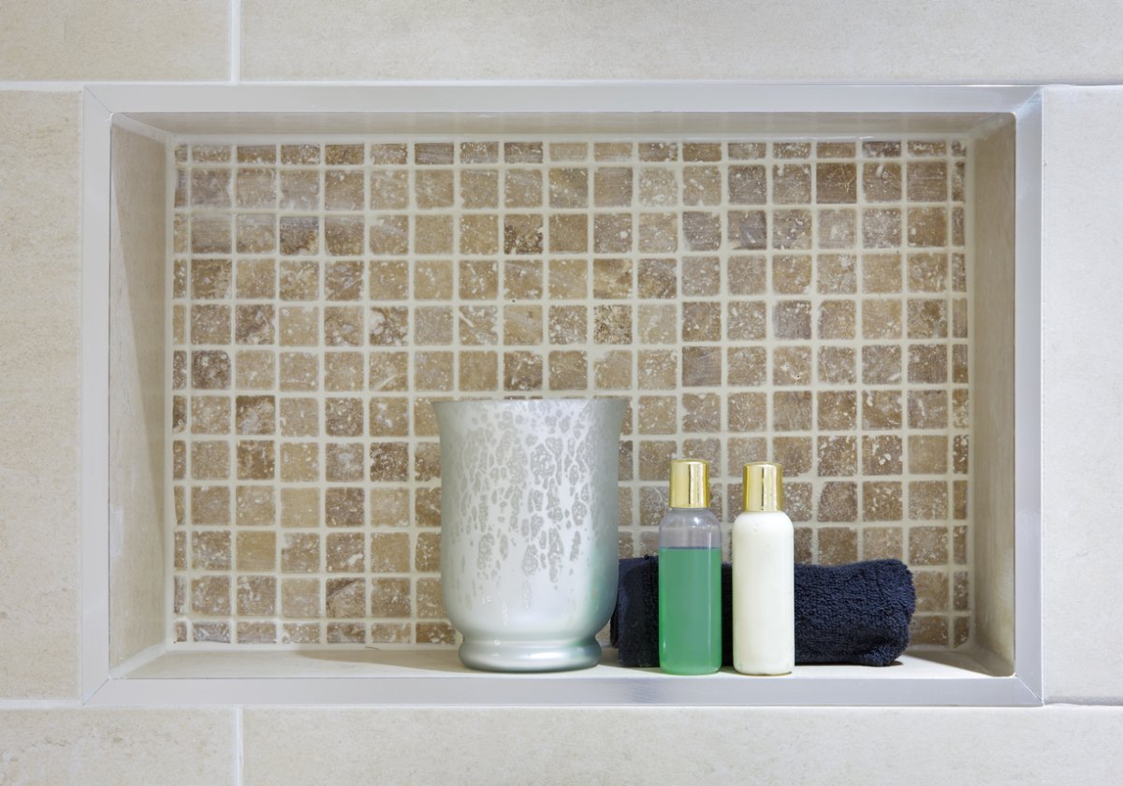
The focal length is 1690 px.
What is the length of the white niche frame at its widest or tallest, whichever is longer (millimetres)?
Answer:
About 565 millimetres, I think.
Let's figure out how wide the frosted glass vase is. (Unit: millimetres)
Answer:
106 millimetres
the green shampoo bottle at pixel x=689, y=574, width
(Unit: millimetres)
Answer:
37 millimetres, roughly.
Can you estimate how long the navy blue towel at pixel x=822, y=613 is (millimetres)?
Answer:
About 185 millimetres, I think.
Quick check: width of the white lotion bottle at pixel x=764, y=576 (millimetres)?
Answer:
It measures about 35 millimetres.
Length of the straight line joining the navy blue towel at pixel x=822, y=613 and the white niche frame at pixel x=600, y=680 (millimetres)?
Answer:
Roughly 143 millimetres in a straight line.
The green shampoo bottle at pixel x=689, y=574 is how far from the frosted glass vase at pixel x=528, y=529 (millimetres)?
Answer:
Straight line: 101 millimetres.
